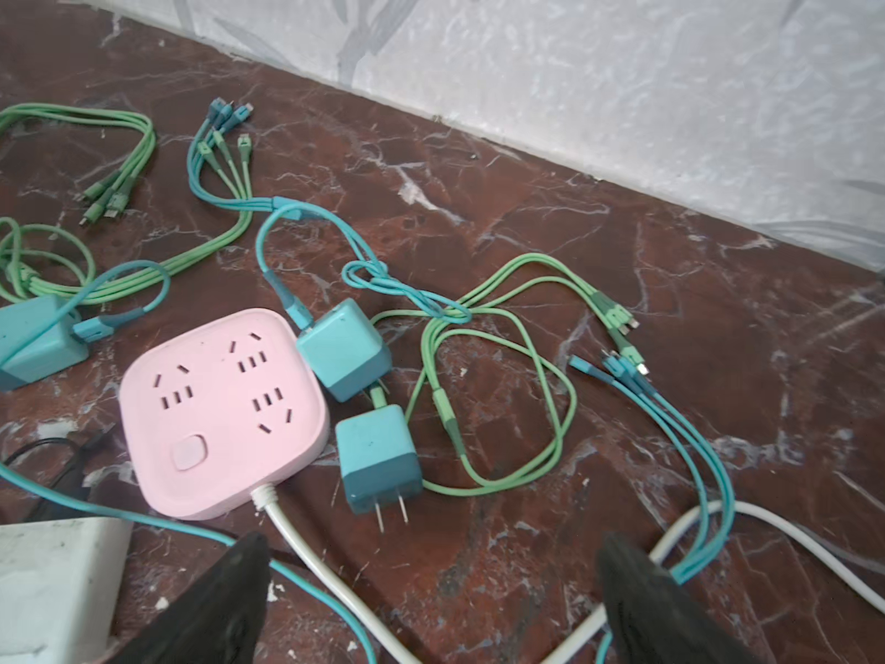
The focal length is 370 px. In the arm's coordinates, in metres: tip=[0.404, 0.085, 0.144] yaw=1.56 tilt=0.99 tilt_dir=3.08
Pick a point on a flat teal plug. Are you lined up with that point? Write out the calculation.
Flat teal plug: at (379, 454)
Going straight down, the gripper lands at: (407, 556)
Error right in the picture ≈ -0.017 m
Error up in the picture ≈ 0.046 m
Picture right, in the arm's axes = (cos(yaw), sin(yaw)) = (cos(1.56), sin(1.56)) = (0.011, 1.000)
Picture up, in the arm's axes = (-sin(yaw), cos(yaw)) = (-1.000, 0.011)
Move = error right × picture right + error up × picture up = -0.017 × (0.011, 1.000) + 0.046 × (-1.000, 0.011) = (-0.046, -0.016) m
New position = tip + move = (0.404, 0.085) + (-0.046, -0.016) = (0.358, 0.069) m
Distance to move = √((-0.046)² + (-0.016)²) = 0.049 m
Lined up (within 0.02 m)? 0.049 ≥ 0.02, so no
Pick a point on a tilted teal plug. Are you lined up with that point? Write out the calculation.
Tilted teal plug: at (343, 349)
Going straight down, the gripper lands at: (407, 556)
Error right in the picture ≈ -0.041 m
Error up in the picture ≈ 0.099 m
Picture right, in the arm's axes = (cos(yaw), sin(yaw)) = (cos(1.56), sin(1.56)) = (0.011, 1.000)
Picture up, in the arm's axes = (-sin(yaw), cos(yaw)) = (-1.000, 0.011)
Move = error right × picture right + error up × picture up = -0.041 × (0.011, 1.000) + 0.099 × (-1.000, 0.011) = (-0.099, -0.040) m
New position = tip + move = (0.404, 0.085) + (-0.099, -0.040) = (0.305, 0.045) m
Distance to move = √((-0.099)² + (-0.040)²) = 0.107 m
Lined up (within 0.02 m)? 0.107 ≥ 0.02, so no
